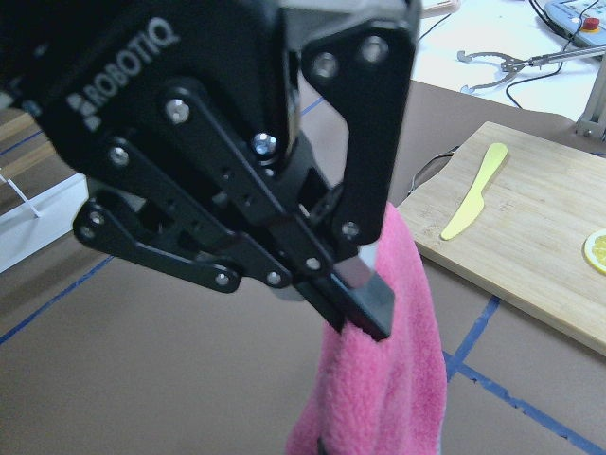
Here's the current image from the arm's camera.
**Question:** Tell me how far into the scene the spot at pixel 234,174 sits, measured from the camera. (Unit: centimetres)
**Answer:** Approx. 11.7 centimetres.

**Question:** Tell me how far into the scene the spot at pixel 292,184 sits, measured from the camera. (Unit: centimetres)
**Answer:** Approx. 12.8 centimetres.

**Question:** Tell me how far into the scene the spot at pixel 357,309 sits, measured from the camera. (Unit: centimetres)
**Answer:** Approx. 15.6 centimetres.

**Question:** Tell me how far into the scene the spot at pixel 53,164 sits, measured from the camera. (Unit: centimetres)
**Answer:** Approx. 73.0 centimetres.

